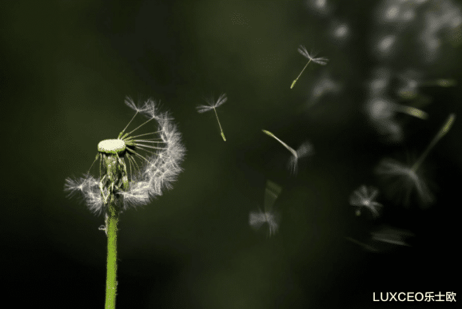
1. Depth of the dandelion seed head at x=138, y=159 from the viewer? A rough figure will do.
~6 inches
